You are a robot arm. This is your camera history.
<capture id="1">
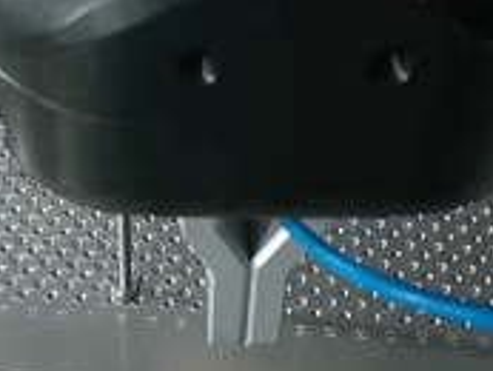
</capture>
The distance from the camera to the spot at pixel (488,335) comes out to 23 in.
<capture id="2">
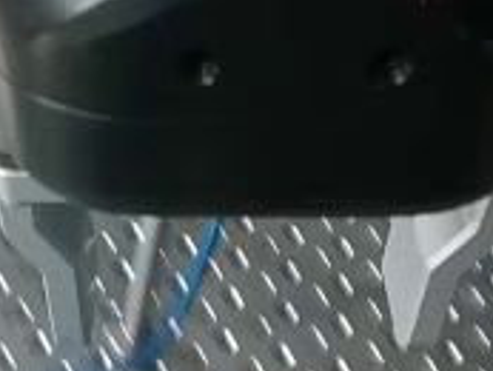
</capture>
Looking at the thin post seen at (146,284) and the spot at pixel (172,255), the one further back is the spot at pixel (172,255).
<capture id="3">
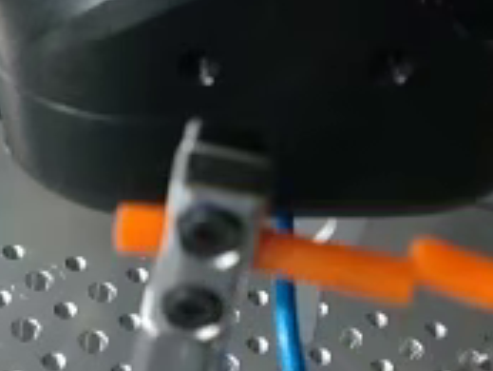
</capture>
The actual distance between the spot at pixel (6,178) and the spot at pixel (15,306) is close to 2 in.
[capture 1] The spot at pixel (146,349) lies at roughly 22 in from the camera.
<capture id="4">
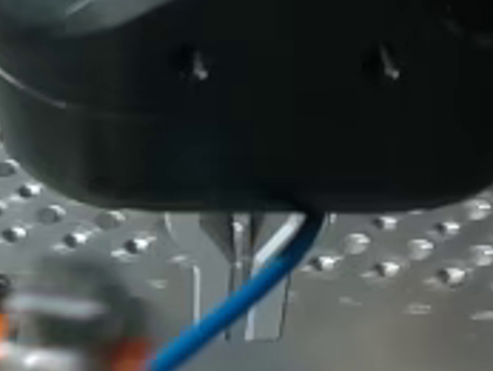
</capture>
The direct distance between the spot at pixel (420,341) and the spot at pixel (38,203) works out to 5 in.
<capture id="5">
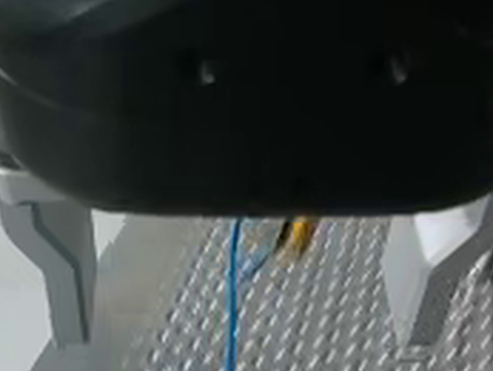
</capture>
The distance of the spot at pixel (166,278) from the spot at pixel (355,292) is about 5 in.
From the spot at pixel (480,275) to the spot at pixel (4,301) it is 45 in.
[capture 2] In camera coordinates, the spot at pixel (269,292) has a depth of 12 in.
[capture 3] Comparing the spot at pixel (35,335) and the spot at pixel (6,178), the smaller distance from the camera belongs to the spot at pixel (35,335).
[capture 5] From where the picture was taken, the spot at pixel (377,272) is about 24 in away.
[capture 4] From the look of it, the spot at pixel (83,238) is 11 in from the camera.
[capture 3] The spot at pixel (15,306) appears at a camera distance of 10 in.
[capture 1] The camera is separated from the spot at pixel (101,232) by 25 in.
